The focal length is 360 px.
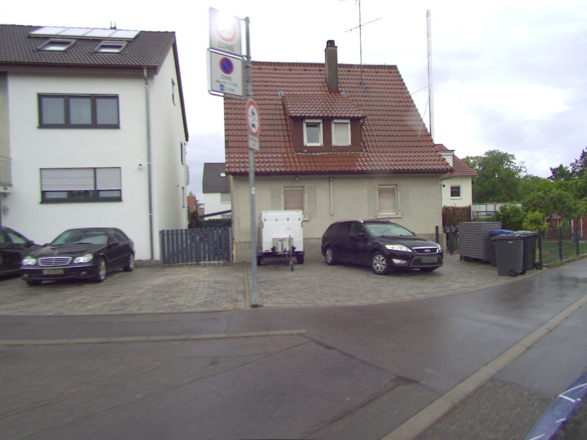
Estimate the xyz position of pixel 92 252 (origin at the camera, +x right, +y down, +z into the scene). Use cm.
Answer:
(-492, 77, 875)

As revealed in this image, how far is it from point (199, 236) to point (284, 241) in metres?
4.59

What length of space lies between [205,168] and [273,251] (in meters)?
39.9

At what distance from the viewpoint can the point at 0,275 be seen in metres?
9.45

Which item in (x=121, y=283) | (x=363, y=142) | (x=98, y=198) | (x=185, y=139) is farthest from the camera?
(x=185, y=139)

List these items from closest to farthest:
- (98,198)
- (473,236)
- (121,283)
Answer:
(121,283) → (473,236) → (98,198)

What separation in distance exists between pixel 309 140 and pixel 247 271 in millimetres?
7123

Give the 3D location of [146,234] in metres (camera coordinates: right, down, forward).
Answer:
(-5.75, 0.56, 14.02)

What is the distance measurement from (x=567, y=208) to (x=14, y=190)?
30.2 metres

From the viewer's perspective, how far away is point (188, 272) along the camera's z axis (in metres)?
10.9

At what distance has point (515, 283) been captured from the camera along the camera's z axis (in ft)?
27.2

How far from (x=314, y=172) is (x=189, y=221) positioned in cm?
1741

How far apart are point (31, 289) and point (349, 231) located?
8642mm

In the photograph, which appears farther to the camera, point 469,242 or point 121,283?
point 469,242

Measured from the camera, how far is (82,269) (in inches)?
331

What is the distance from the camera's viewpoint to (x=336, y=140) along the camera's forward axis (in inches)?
628

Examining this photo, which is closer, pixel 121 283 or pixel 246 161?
pixel 121 283

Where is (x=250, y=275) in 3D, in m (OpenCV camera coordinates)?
(-1.17, 1.47, 9.94)

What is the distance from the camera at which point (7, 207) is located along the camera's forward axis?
42.7ft

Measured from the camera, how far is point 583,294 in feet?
24.1

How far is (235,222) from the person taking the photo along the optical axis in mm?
14381

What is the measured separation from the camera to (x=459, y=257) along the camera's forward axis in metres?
13.4

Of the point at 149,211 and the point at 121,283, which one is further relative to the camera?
the point at 149,211
